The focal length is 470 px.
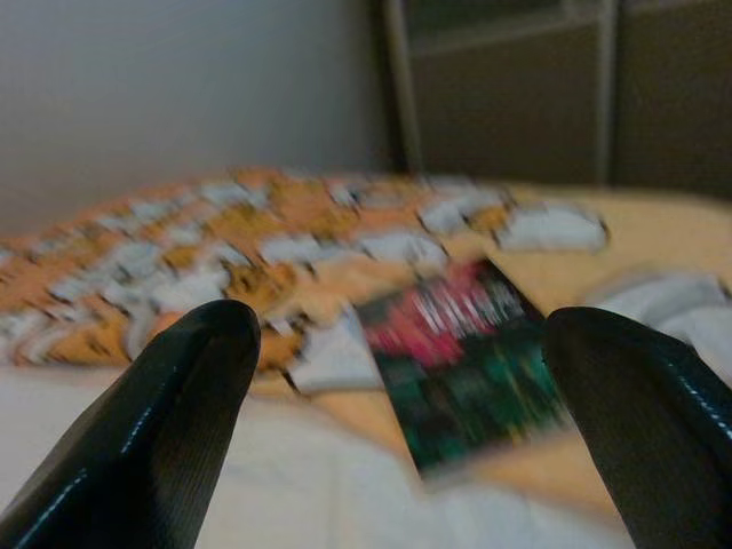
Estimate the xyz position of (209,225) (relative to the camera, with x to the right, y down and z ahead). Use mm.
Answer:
(-280, -84, 807)

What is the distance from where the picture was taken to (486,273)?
17.48 inches

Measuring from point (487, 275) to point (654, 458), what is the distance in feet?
1.25

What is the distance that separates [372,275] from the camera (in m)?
0.52

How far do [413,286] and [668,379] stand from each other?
39.1 centimetres

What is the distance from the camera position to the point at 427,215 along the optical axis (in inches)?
26.47

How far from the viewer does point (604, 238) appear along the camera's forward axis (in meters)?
0.52

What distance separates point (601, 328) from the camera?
0.08 meters

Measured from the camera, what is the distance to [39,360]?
51.7 centimetres

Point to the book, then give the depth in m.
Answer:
[480, 367], 0.355 m

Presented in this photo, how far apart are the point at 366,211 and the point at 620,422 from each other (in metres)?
0.68

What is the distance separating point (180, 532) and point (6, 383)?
1.890 feet

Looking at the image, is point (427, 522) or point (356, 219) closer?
point (427, 522)

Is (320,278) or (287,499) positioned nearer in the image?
(287,499)

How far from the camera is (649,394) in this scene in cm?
6.9

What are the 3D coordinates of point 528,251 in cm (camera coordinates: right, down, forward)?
(17.4, -2.6, 52.1)

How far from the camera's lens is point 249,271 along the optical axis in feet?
1.88

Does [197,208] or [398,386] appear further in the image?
[197,208]
